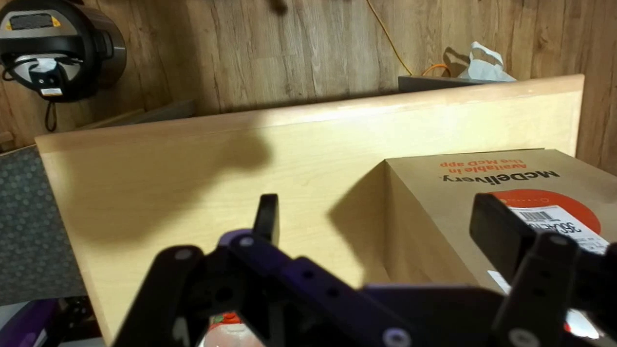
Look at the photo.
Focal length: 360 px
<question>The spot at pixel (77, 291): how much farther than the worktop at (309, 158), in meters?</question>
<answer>About 0.355 m</answer>
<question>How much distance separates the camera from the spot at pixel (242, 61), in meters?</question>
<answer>About 1.274 m</answer>
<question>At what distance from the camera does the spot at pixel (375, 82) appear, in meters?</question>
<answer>About 1.335 m</answer>
